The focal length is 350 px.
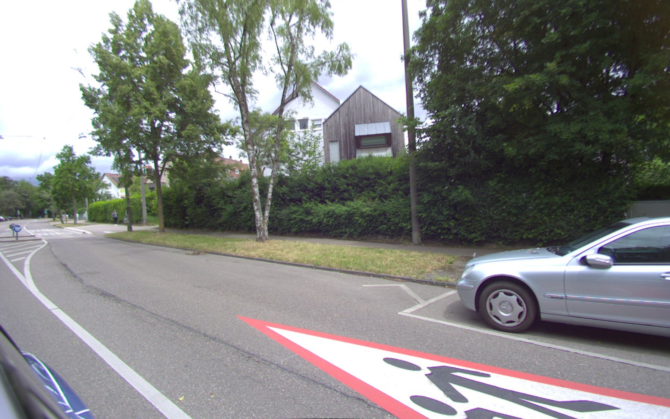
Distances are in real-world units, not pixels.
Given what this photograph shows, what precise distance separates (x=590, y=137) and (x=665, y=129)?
1540 millimetres

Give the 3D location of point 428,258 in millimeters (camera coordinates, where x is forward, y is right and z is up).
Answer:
(9032, 2555, -1257)

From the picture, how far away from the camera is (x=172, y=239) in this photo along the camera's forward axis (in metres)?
18.0

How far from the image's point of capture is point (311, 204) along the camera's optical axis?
16537 millimetres

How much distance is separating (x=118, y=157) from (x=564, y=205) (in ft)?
86.4

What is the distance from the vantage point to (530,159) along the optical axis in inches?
385

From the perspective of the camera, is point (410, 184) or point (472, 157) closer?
point (472, 157)

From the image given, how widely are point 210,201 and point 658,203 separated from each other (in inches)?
867

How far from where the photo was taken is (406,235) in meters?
13.0

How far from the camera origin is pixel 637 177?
929cm

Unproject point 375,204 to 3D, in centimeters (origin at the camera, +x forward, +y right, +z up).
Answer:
(1370, 181, 16)

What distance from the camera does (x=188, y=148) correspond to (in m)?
22.0

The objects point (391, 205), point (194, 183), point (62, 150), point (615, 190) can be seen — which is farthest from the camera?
point (62, 150)

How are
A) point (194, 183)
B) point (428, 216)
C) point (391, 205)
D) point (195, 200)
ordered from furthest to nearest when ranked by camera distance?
point (195, 200) > point (194, 183) > point (391, 205) > point (428, 216)

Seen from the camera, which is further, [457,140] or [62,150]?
[62,150]

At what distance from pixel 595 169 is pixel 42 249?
21.6 metres

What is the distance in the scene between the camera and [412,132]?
40.6 ft

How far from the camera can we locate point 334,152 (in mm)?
24892

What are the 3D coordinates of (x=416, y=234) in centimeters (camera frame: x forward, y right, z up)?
(1239, 308, -92)

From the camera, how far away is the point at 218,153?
22.8 metres

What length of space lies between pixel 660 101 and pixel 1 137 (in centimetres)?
3867

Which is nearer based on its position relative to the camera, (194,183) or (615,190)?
(615,190)

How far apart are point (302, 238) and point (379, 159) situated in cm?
494
